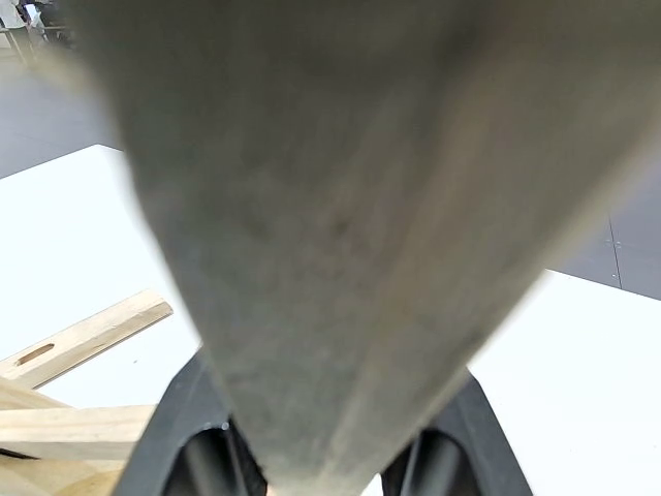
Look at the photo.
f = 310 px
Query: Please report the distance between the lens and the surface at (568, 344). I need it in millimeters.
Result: 269 millimetres
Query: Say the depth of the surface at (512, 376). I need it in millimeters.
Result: 249 millimetres
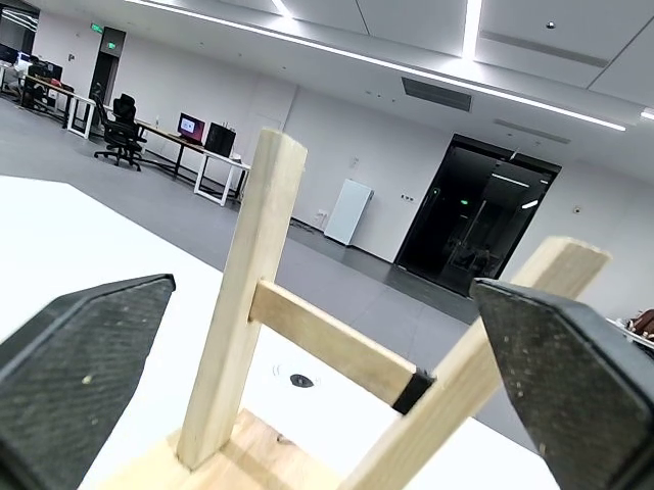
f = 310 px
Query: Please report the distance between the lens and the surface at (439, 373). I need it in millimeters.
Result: 164 millimetres
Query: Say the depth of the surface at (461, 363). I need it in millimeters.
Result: 150 millimetres
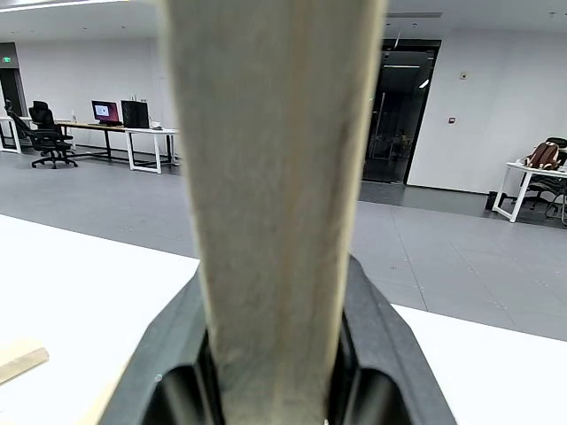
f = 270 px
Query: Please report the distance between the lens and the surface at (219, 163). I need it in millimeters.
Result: 42 millimetres
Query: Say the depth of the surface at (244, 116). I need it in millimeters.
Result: 39 millimetres
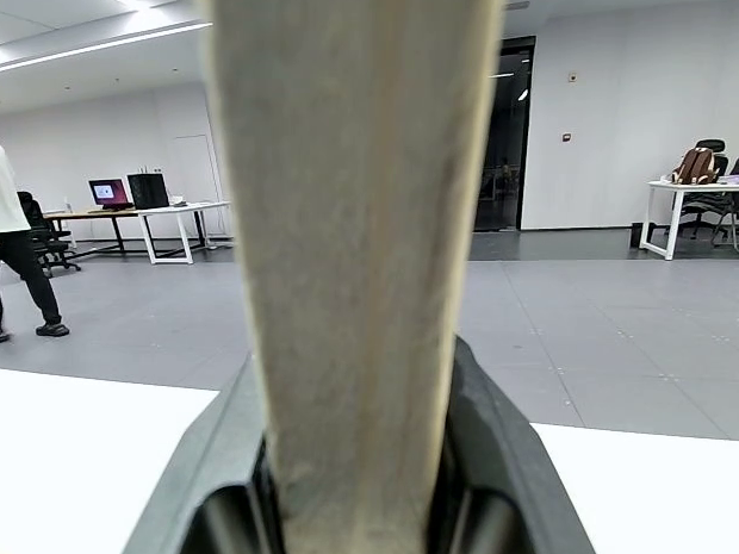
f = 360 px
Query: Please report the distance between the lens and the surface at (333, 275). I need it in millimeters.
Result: 47 millimetres
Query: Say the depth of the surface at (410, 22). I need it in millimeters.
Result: 39 millimetres
